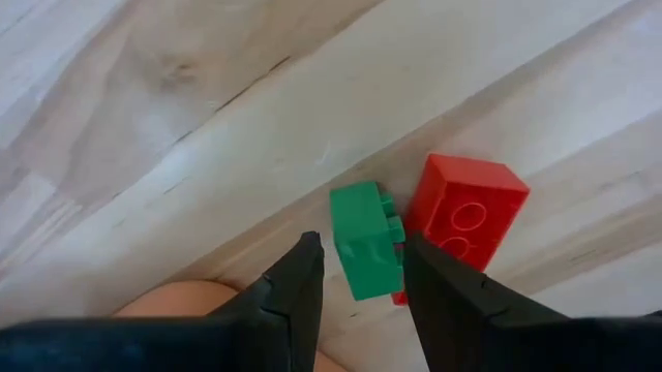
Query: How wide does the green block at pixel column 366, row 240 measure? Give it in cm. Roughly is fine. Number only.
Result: 2
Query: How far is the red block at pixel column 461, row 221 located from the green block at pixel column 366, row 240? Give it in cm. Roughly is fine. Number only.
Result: 4
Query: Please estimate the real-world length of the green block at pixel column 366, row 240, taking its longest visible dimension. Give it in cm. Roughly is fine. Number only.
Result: 4
